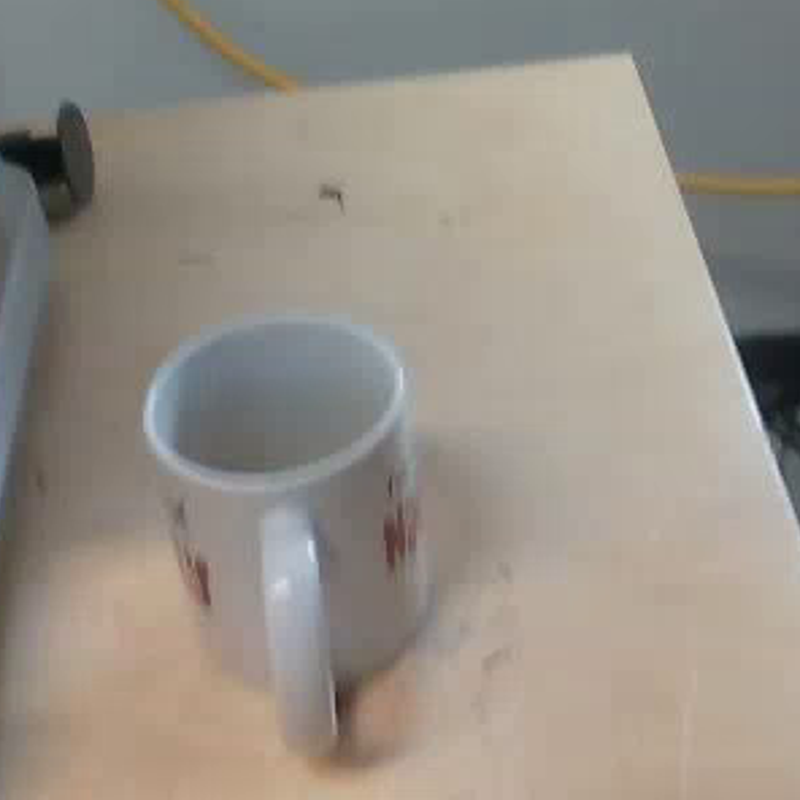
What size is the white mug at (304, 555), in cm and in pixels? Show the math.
True size ~ 12.5 cm
Edges: (258, 320), (334, 701)
Size in pixels = sqrt((334 - 258)**2 + (701 - 320)**2) = 389 px
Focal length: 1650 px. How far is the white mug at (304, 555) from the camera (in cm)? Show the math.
Distance from the camera = focal length * true size / size in pixels = 1650 * 12.5 / 389 = 53.0 cm
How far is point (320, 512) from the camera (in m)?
0.479
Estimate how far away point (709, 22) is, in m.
1.453
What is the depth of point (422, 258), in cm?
71.7
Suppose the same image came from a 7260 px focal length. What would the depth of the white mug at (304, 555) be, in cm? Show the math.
Distance from the camera = focal length * true size / size in pixels = 7260 * 12.5 / 389 = 233.3 cm
